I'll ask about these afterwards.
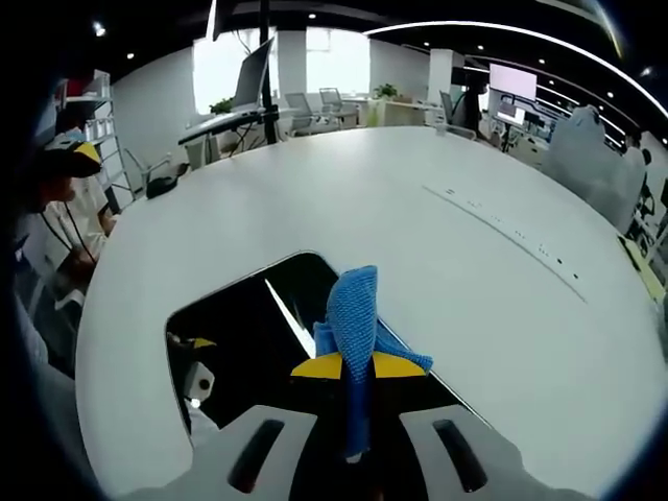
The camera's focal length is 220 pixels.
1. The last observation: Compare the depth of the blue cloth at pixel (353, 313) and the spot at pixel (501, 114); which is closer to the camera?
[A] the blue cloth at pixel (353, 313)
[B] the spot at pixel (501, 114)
[A] the blue cloth at pixel (353, 313)
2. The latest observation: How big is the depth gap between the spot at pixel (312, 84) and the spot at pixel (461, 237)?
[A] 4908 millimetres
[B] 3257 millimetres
[B] 3257 millimetres
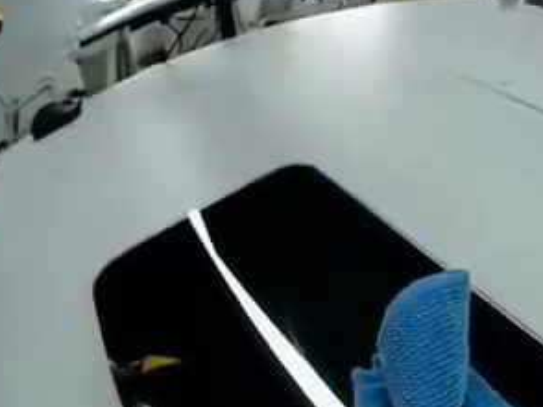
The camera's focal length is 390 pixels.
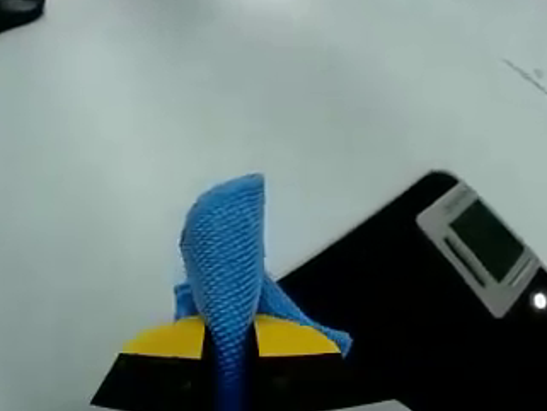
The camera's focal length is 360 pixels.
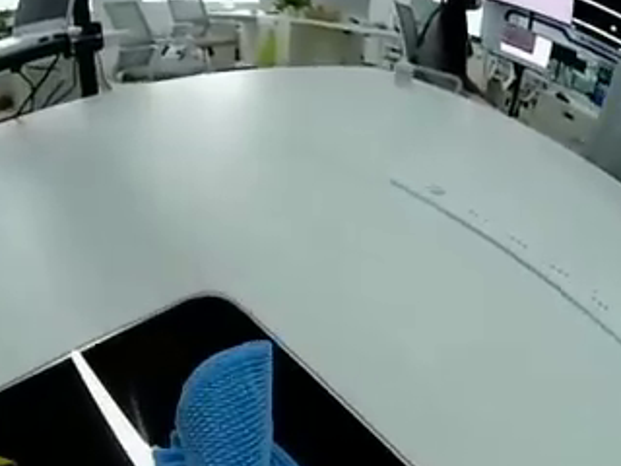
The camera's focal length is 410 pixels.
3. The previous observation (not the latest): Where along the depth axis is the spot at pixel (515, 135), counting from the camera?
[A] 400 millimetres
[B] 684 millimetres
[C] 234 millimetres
[C] 234 millimetres
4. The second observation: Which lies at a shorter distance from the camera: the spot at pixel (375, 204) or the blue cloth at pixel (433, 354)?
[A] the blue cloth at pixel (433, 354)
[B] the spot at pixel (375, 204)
[A] the blue cloth at pixel (433, 354)
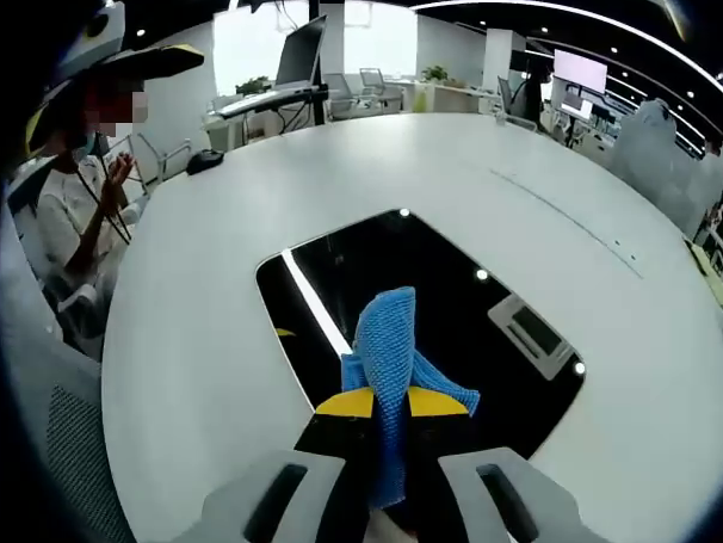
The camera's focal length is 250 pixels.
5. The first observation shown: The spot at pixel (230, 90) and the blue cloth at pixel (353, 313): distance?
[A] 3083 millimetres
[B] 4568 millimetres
[B] 4568 millimetres
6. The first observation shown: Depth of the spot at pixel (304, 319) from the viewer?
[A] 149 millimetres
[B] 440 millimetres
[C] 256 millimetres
[A] 149 millimetres
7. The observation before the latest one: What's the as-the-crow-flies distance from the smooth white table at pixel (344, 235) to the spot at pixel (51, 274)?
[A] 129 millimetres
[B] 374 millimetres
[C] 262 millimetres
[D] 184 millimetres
[D] 184 millimetres
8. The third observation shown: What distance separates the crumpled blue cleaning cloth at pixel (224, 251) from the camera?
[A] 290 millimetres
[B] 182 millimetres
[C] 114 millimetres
[C] 114 millimetres
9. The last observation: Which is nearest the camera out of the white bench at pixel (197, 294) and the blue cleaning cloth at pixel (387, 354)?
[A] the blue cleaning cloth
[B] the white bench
[A] the blue cleaning cloth
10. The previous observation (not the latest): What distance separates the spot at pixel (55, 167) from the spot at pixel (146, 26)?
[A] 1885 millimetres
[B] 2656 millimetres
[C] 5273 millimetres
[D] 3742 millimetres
[B] 2656 millimetres
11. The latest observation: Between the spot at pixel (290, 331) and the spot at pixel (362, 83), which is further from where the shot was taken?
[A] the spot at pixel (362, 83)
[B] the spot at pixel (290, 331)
[A] the spot at pixel (362, 83)
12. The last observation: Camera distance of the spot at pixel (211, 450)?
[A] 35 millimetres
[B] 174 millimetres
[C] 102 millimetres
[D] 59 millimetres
[C] 102 millimetres
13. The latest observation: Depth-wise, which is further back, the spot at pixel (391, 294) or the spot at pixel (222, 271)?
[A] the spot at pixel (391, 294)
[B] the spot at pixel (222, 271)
[B] the spot at pixel (222, 271)
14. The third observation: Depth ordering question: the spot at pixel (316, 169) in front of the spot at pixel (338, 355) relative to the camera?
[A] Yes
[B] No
[B] No
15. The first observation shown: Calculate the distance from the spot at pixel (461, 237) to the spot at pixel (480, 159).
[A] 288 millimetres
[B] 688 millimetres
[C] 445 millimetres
[C] 445 millimetres
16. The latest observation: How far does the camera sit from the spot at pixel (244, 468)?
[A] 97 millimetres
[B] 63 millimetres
[A] 97 millimetres
